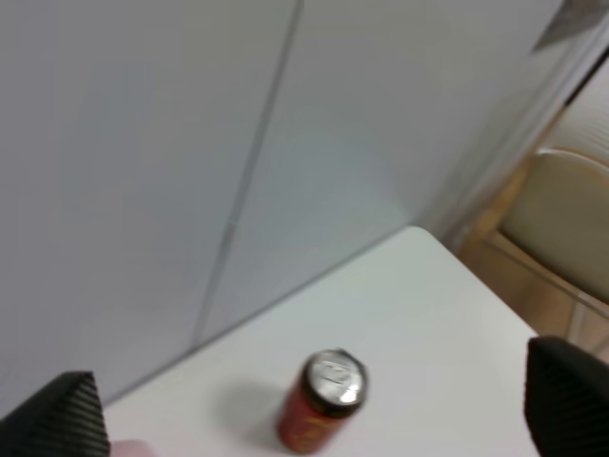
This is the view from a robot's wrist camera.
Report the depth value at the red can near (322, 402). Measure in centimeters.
44.0 cm
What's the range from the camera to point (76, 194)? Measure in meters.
0.280 m
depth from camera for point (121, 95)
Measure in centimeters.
25.6 cm
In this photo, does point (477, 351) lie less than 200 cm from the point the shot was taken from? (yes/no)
yes
